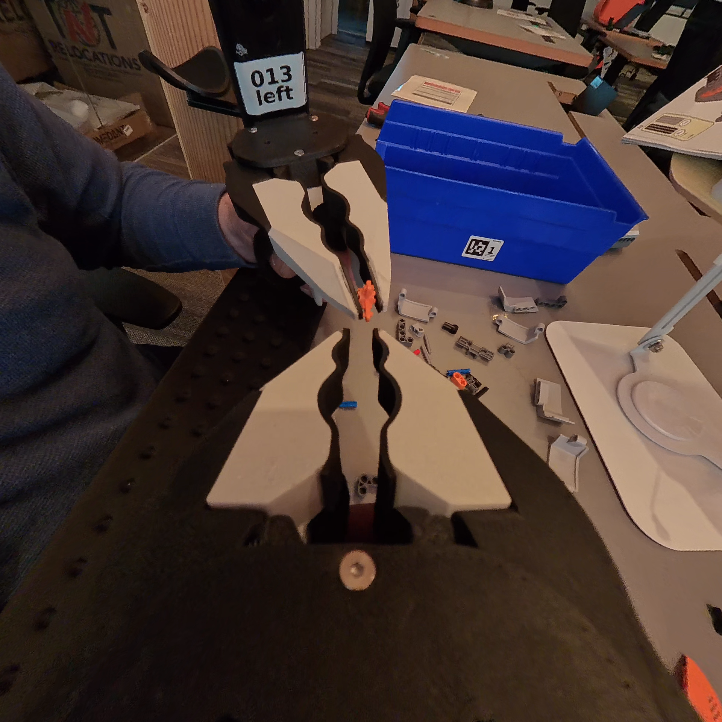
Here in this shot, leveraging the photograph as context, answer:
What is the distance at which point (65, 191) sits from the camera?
262 mm

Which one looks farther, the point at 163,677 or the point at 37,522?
the point at 37,522

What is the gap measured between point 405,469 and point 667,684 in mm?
47

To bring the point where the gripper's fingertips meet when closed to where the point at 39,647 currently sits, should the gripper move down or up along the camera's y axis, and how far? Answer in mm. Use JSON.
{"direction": "down", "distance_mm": 152}

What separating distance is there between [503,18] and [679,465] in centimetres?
233.5

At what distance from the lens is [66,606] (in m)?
0.155

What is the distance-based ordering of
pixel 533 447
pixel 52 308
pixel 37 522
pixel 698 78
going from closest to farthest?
pixel 37 522
pixel 52 308
pixel 533 447
pixel 698 78

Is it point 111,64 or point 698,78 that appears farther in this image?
point 111,64

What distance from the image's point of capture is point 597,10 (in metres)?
3.596

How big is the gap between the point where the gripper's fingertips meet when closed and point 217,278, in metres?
1.413

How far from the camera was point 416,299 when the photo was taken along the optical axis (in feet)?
1.141

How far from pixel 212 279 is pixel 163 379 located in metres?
1.293

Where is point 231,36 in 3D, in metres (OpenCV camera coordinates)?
(-0.065, -0.164, 0.153)

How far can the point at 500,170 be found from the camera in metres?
0.463

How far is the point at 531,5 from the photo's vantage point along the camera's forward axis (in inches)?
164.69

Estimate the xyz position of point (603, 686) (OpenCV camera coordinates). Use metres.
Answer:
(0.031, 0.042, 0.039)

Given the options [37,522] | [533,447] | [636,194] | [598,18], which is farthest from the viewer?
[598,18]

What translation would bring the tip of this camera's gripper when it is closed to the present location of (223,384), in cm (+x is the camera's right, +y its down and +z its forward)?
(-10.8, 3.3, 8.3)

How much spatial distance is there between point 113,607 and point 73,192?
36.3cm

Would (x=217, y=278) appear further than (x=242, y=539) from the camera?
Yes

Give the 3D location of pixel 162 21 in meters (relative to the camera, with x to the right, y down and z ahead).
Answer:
(-0.289, -0.494, 0.441)

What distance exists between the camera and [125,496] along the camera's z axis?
185mm

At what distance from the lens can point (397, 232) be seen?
1.194 feet

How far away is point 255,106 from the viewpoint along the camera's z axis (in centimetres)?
18.8

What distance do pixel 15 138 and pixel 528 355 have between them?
1.529ft

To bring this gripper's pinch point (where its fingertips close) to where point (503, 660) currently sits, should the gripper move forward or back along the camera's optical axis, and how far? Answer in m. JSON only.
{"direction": "back", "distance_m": 0.112}

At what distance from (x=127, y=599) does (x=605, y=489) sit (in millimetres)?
317
